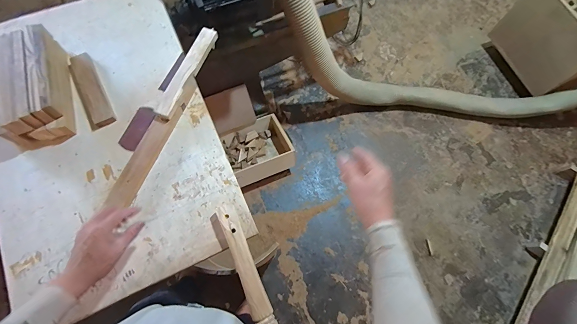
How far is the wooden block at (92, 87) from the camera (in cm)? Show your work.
Edges: (77, 55), (104, 126)
Real span ≈ 19.6 cm
Span in the image = √((104 − 77)² + (126 − 55)²) = 76 px
Focal length ≈ 290 px
Depth = focal length × real span ÷ span in the image = 290 × 19.6 ÷ 76 = 74.8 cm
